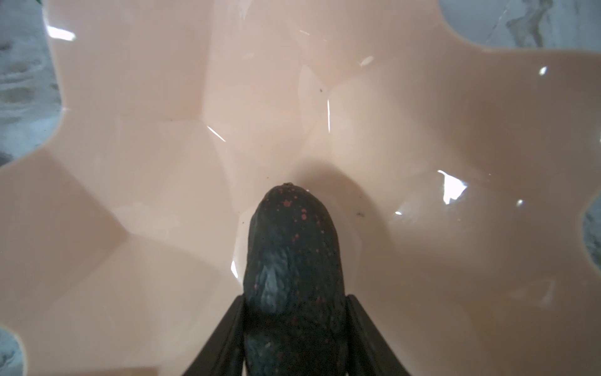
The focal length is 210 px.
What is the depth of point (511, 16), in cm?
12.9
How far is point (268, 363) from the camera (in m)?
0.071
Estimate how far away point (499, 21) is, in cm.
12.8
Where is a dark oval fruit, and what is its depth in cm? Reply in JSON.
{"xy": [295, 321], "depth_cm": 7.1}
